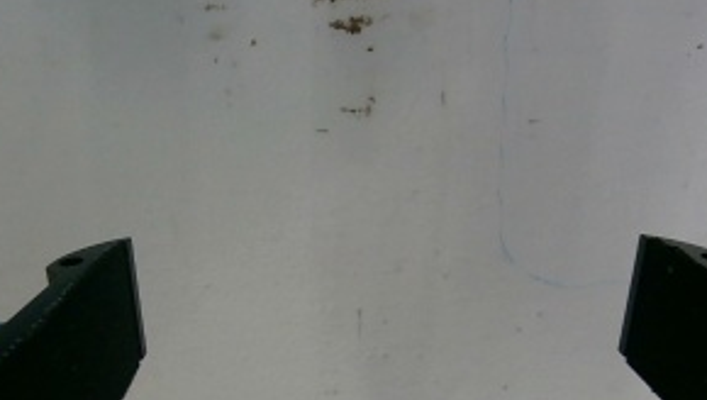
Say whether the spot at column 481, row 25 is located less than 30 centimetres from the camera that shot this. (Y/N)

Y

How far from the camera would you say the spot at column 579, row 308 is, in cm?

25.1 centimetres

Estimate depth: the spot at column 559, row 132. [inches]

9.1 inches

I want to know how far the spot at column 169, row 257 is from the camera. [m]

0.233 metres

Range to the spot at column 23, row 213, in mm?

225 millimetres

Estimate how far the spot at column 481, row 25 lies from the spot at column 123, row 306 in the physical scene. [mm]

181 millimetres

